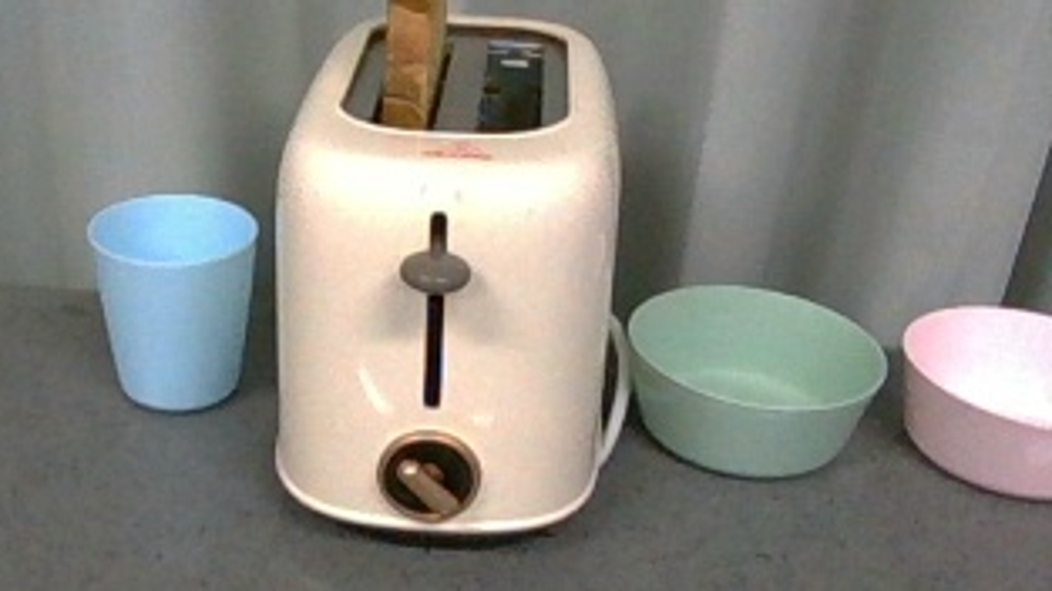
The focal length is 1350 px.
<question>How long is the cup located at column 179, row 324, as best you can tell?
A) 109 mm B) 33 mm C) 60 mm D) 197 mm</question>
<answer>A</answer>
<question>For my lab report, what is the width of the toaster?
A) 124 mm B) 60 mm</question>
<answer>A</answer>
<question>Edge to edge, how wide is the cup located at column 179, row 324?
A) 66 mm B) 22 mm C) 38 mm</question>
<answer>A</answer>
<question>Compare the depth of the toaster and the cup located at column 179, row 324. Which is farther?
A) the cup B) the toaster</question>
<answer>A</answer>
